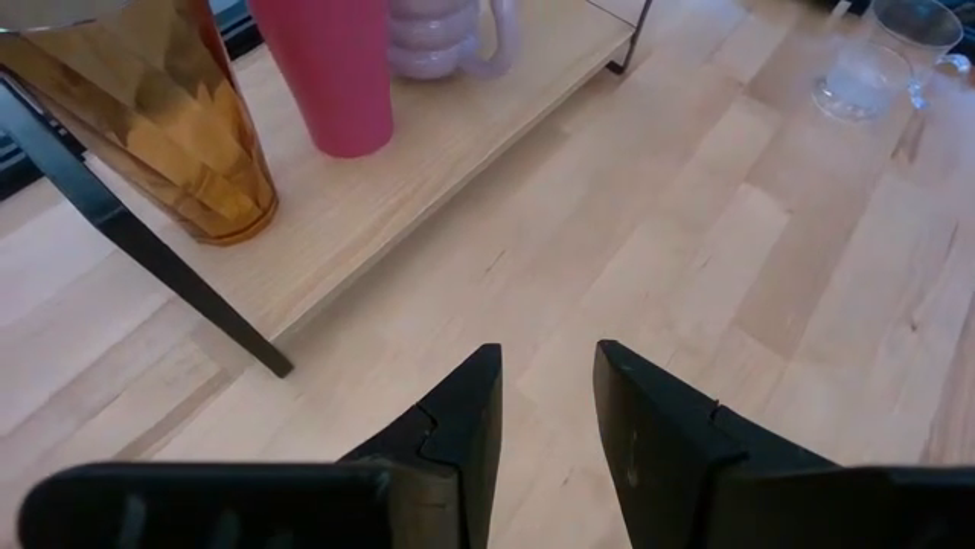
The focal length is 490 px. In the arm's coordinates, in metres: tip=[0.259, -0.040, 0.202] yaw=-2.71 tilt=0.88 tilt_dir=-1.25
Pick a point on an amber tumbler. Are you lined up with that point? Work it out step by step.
Amber tumbler: pixel (119, 61)
Going straight down, the gripper lands at: (464, 489)
Error right in the image ≈ -0.146 m
Error up in the image ≈ 0.125 m
Image right, in the arm's axes = (cos(yaw), sin(yaw)) = (cos(-2.71), sin(-2.71)) = (-0.908, -0.418)
Image up, in the arm's axes = (-sin(yaw), cos(yaw)) = (0.418, -0.908)
Move = error right × image right + error up × image up = -0.146 × (-0.908, -0.418) + 0.125 × (0.418, -0.908) = (0.185, -0.052) m
Goal = tip + move = (0.259, -0.040) + (0.185, -0.052) = (0.444, -0.092) m
Distance to move = √(0.185² + (-0.052)²) = 0.192 m
Lined up (within 0.02 m)? 0.192 ≥ 0.02, so no
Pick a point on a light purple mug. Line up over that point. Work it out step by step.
Light purple mug: pixel (434, 40)
Going straight down, the gripper lands at: (464, 489)
Error right in the image ≈ -0.035 m
Error up in the image ≈ 0.275 m
Image right, in the arm's axes = (cos(yaw), sin(yaw)) = (cos(-2.71), sin(-2.71)) = (-0.908, -0.418)
Image up, in the arm's axes = (-sin(yaw), cos(yaw)) = (0.418, -0.908)
Move = error right × image right + error up × image up = -0.035 × (-0.908, -0.418) + 0.275 × (0.418, -0.908) = (0.147, -0.235) m
Goal = tip + move = (0.259, -0.040) + (0.147, -0.235) = (0.406, -0.275) m
Distance to move = √(0.147² + (-0.235)²) = 0.277 m
Already lined up (within 0.02 m)? 0.277 ≥ 0.02, so no
